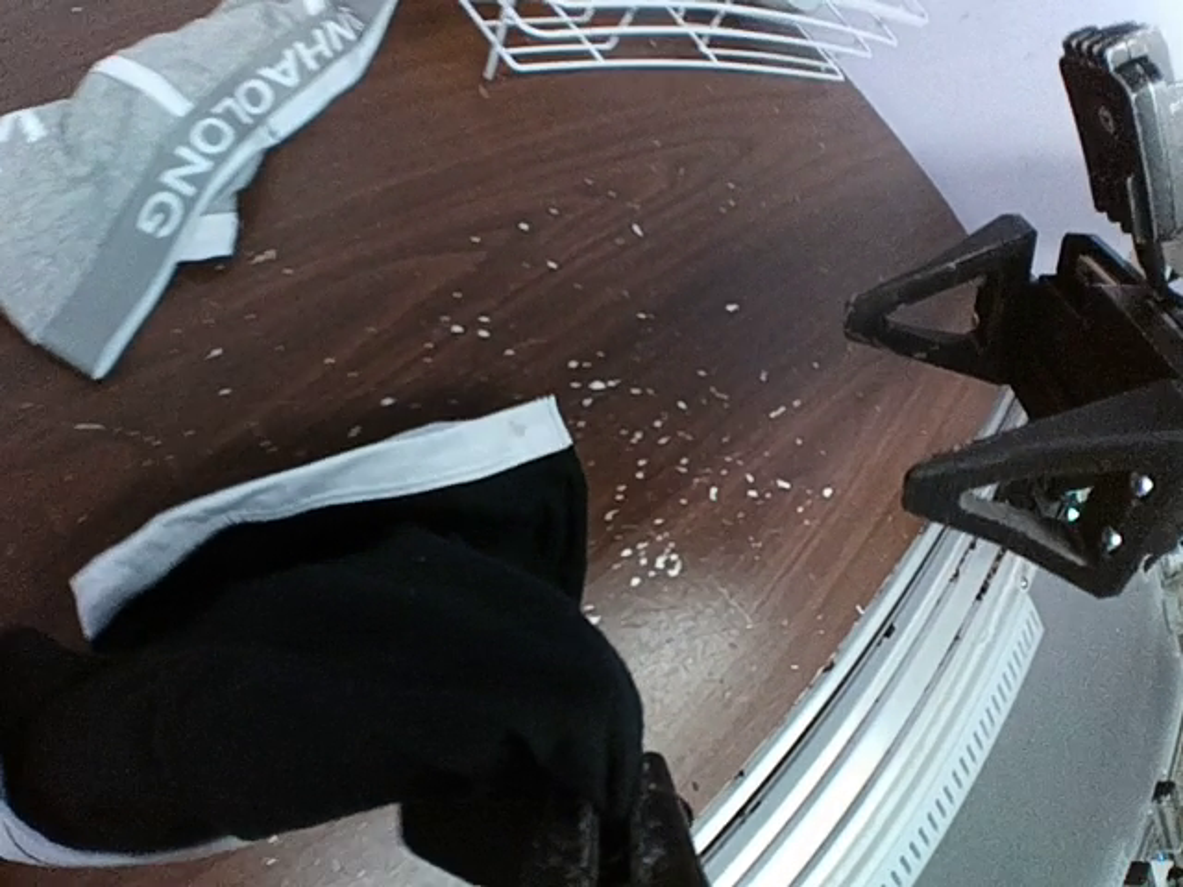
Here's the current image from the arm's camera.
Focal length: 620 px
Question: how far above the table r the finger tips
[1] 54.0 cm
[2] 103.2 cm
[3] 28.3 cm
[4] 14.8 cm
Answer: [4]

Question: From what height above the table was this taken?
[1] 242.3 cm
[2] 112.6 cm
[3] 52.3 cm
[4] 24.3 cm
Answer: [4]

